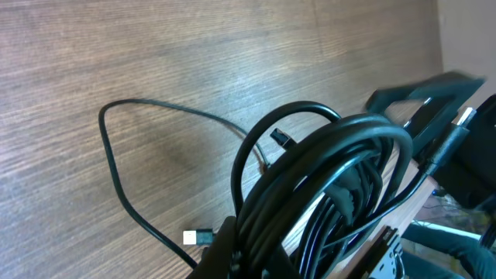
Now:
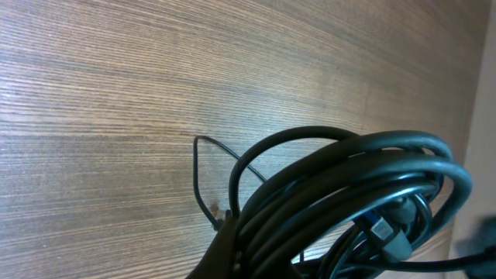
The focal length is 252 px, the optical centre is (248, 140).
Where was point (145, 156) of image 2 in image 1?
[71, 178]
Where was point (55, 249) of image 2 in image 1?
out of view
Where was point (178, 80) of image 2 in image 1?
[64, 74]
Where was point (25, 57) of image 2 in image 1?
out of view
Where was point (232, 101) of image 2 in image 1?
[150, 71]
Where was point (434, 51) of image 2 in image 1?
out of view
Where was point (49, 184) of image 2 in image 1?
out of view
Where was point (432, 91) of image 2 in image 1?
out of view
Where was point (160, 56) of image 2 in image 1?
[21, 53]
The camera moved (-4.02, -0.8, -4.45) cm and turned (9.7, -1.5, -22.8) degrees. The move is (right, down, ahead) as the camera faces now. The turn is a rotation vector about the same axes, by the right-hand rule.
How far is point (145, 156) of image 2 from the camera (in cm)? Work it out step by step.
In image 1: (71, 178)
Lens distortion: small
Without the rotation = (71, 178) rotated by (-9.7, 1.5, 22.8) degrees = (69, 149)
Disparity in x = 69 − 145 = -76 px
Pixels from centre = 69 − 248 = -179 px
Depth = (focal length × move right − pixels from centre × move ahead) ÷ disparity = (252 × (-4.02) − (-179) × (-4.45)) ÷ (-76) = (-1013.04 − 796.55) ÷ (-76) = -1809.59 ÷ (-76) = 23.8 cm
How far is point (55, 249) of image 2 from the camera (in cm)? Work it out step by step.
In image 1: out of view, so can't triangulate
Depth ≈ 20.4 cm
